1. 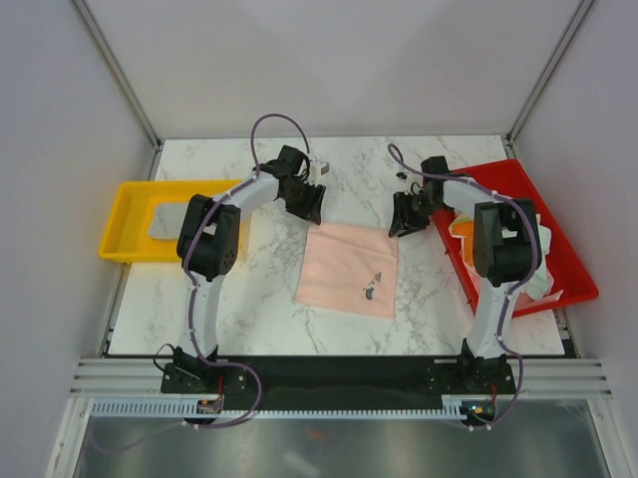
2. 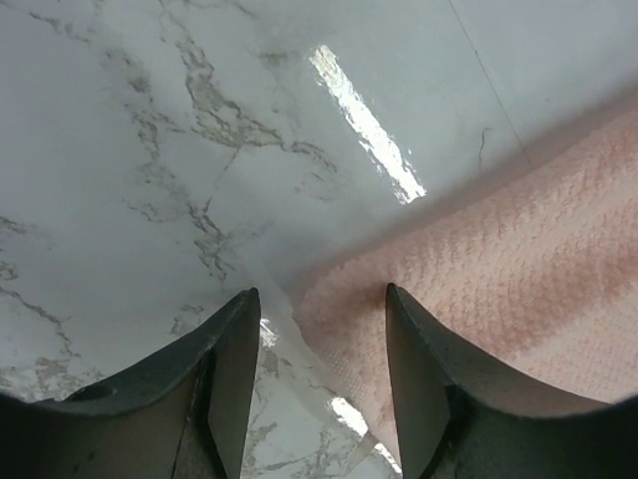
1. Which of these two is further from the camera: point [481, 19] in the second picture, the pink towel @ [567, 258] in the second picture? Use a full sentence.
Of point [481, 19] in the second picture and the pink towel @ [567, 258] in the second picture, the more distant from the viewpoint is the pink towel @ [567, 258] in the second picture.
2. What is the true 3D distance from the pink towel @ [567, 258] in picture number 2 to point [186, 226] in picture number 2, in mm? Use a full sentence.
The estimated distance from point [186, 226] in picture number 2 to the pink towel @ [567, 258] in picture number 2 is 132 mm.
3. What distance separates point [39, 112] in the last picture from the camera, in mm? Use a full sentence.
Point [39, 112] in the last picture is at a depth of 118 mm.
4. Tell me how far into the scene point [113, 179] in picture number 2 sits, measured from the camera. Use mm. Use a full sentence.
The picture puts point [113, 179] in picture number 2 at a depth of 129 mm.
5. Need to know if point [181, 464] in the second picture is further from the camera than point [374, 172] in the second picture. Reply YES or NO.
NO
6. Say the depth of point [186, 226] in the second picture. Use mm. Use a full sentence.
The depth at point [186, 226] in the second picture is 139 mm.
